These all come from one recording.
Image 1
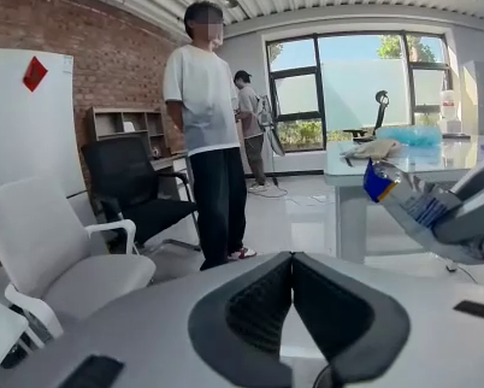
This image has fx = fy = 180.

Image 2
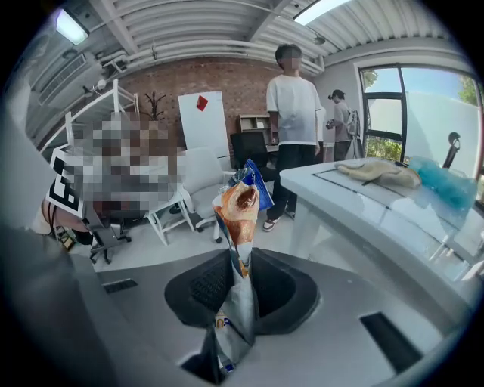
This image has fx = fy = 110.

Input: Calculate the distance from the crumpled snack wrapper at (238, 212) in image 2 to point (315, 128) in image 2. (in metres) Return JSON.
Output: {"answer_m": 1.09}
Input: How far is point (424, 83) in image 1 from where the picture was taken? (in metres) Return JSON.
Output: {"answer_m": 1.86}
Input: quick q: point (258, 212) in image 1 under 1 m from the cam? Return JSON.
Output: {"answer": false}
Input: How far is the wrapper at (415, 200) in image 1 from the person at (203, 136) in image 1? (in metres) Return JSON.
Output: {"answer_m": 0.94}
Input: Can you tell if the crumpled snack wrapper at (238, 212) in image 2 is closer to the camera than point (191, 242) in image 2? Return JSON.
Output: {"answer": true}
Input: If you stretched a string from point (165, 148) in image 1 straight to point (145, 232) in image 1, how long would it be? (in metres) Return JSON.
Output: {"answer_m": 1.42}
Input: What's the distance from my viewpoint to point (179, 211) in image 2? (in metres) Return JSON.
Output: {"answer_m": 1.65}
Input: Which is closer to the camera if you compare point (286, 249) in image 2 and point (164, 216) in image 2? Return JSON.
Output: {"answer": "point (286, 249) in image 2"}
